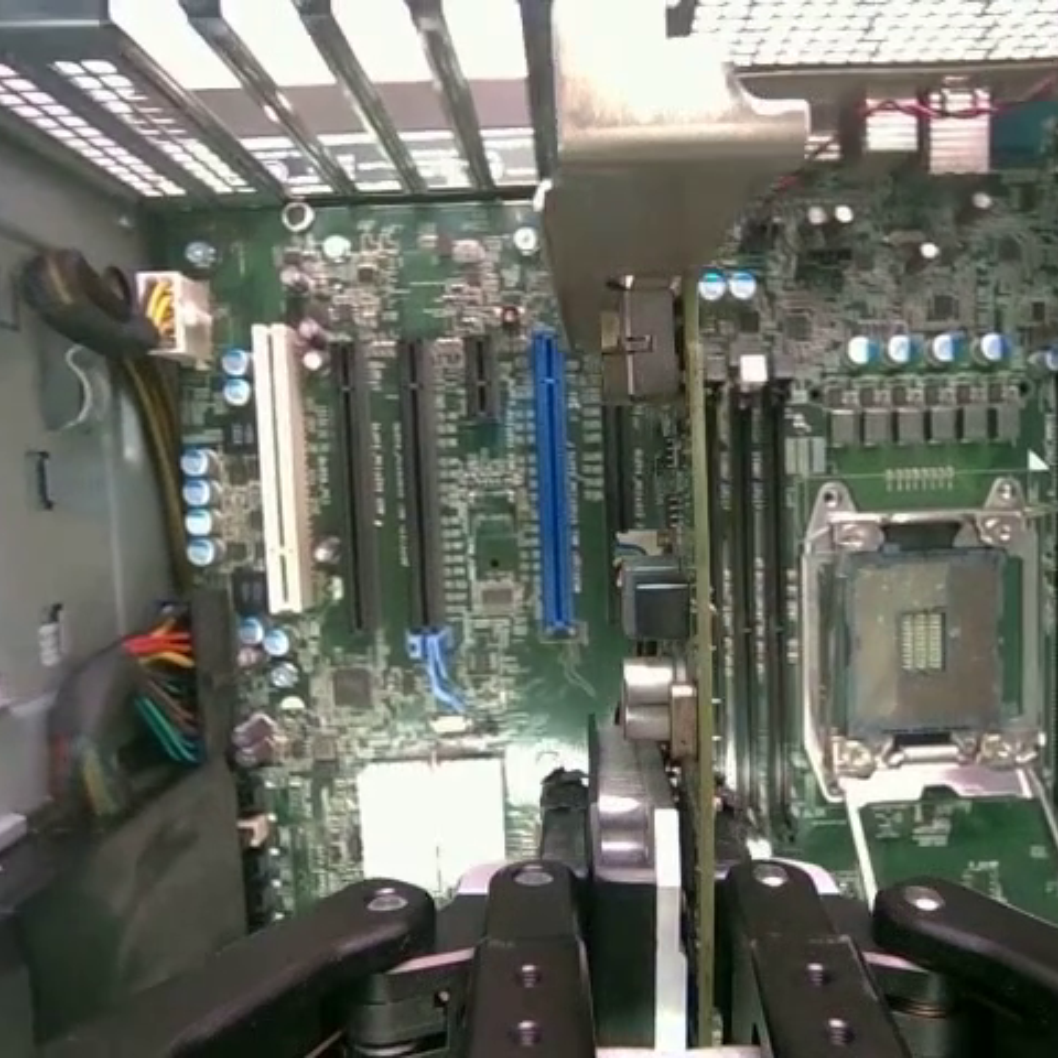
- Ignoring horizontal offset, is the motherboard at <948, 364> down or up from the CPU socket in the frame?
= up
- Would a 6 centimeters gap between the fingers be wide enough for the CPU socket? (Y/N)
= N.
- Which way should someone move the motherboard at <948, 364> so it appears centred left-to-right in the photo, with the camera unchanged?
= left
